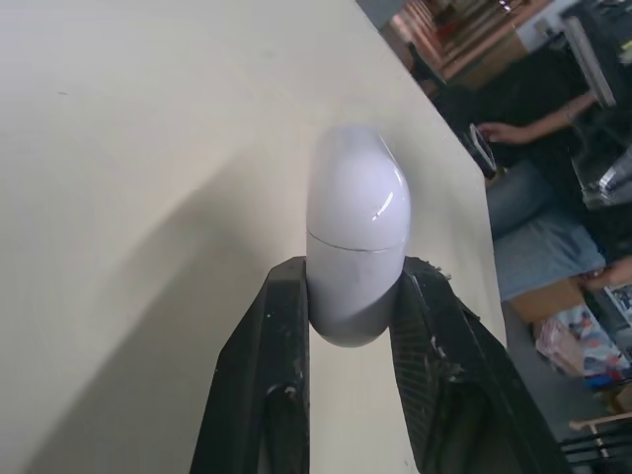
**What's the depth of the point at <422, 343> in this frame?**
6.6 centimeters

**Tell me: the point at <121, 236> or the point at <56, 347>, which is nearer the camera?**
the point at <56, 347>

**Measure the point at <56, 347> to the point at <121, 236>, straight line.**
3.2 centimeters

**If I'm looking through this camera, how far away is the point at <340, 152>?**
7.2 centimeters

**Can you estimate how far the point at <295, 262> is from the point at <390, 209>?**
2.6 centimeters

